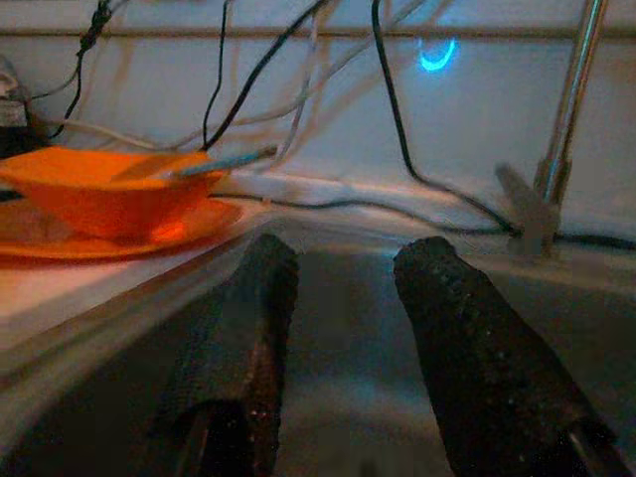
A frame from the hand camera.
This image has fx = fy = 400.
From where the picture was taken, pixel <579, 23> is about 31.6 centimeters away.
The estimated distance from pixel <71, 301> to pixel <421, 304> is 22.8 centimeters.
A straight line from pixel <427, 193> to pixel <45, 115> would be 56.8 centimeters long.
